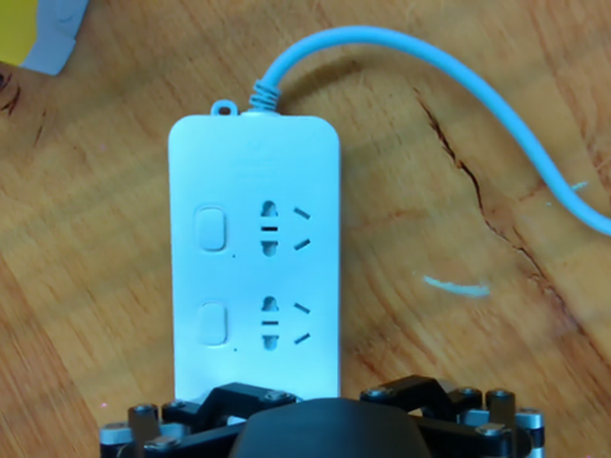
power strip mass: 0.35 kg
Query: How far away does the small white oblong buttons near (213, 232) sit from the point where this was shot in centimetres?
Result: about 25.3 centimetres
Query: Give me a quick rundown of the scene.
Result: A white power strip with two switches and two sets of sockets lies on a brown surface, its cable curving off to the right. The black gripper is at the bottom edge, and part of a yellow and grey object shows in the top left corner. Nothing is plugged in.
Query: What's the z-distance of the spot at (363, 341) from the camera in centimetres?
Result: about 28.4 centimetres
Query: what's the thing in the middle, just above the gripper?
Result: a white power strip
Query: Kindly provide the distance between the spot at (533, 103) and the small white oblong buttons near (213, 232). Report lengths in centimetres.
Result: about 16.0 centimetres
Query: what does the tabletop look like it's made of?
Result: wood
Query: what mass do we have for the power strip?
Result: 0.35 kg
